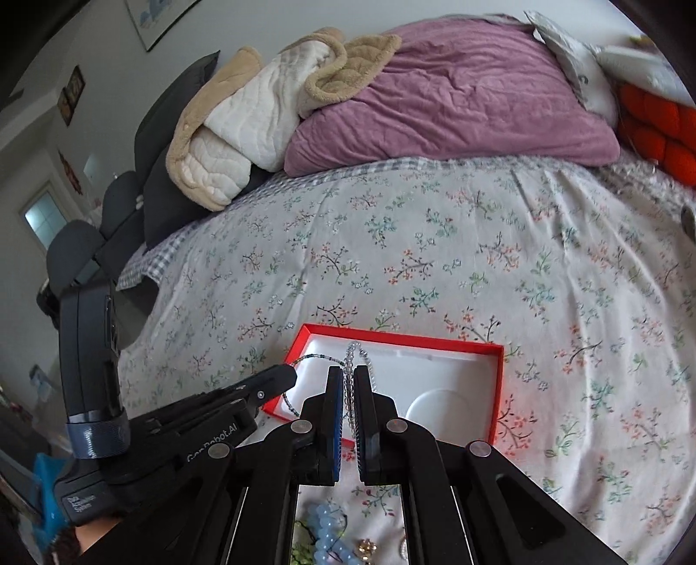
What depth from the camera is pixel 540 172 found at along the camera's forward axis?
314mm

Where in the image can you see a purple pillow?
(457, 100)

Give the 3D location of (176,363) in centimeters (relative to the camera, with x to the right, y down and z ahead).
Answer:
(-27.9, 9.2, 36.3)

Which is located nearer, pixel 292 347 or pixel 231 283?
pixel 292 347

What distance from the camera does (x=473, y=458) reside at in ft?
0.20

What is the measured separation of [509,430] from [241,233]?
1.743 feet

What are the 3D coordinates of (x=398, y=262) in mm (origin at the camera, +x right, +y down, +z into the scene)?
(61, -53, 322)

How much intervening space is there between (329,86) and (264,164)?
10.96 inches

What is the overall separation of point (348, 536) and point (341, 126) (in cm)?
67.5

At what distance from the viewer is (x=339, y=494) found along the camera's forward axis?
18.6 centimetres

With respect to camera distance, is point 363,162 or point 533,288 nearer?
point 533,288

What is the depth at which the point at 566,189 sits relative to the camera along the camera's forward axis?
0.892 feet

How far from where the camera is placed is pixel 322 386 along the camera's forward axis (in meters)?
0.22

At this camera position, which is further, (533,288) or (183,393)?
(183,393)

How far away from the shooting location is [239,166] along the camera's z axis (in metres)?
0.59

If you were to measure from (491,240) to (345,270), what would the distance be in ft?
0.63

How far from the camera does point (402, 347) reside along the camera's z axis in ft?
0.71

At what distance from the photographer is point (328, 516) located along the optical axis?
173 millimetres
